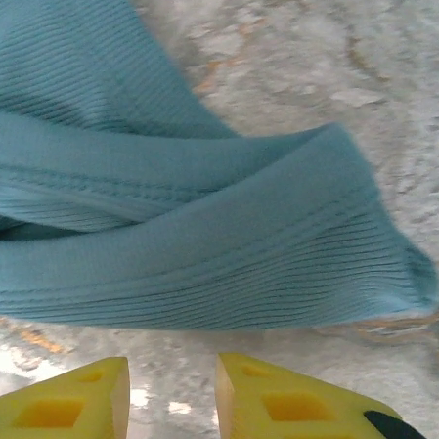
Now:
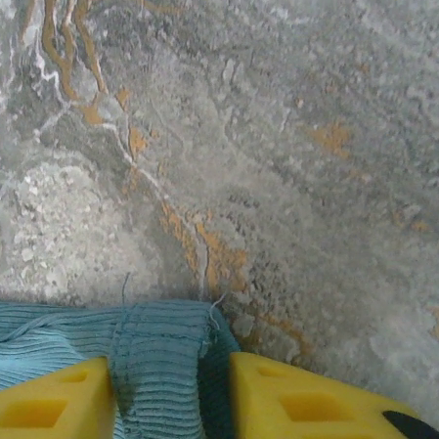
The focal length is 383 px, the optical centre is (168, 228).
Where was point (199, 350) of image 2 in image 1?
moved
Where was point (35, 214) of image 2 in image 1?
out of view
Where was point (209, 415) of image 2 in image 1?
moved
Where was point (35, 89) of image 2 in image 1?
out of view
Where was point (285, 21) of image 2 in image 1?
out of view
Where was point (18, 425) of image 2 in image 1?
on the gripper
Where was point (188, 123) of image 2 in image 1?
out of view
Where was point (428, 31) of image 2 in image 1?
out of view
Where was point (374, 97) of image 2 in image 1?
out of view
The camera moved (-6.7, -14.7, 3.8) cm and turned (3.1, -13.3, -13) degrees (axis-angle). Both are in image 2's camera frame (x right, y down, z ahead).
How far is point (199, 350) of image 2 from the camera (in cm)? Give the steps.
Same point in image 1: it moved, so can't triangulate
Estimated depth ≈ 8.2 cm
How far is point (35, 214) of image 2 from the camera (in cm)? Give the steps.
Same point in image 1: out of view, so can't triangulate
Estimated depth ≈ 11.1 cm
